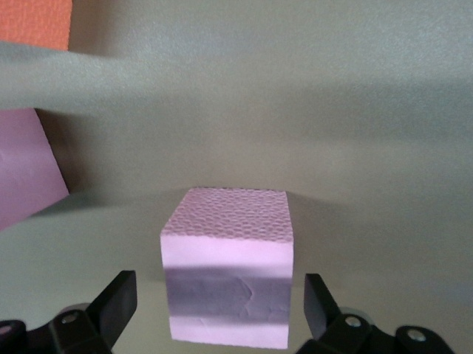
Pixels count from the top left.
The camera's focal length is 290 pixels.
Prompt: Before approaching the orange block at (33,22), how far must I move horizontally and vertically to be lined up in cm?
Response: 9 centimetres left and 14 centimetres up, then it's aligned.

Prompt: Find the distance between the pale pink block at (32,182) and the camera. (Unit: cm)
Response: Estimated at 17 centimetres.

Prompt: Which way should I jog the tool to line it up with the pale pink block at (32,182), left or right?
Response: For the pale pink block at (32,182), it's left.

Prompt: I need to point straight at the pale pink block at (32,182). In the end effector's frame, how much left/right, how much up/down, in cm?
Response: In the gripper's own frame, pointing the fingers straight at the pale pink block at (32,182) calls for a shift of 11 centimetres left and 6 centimetres up.

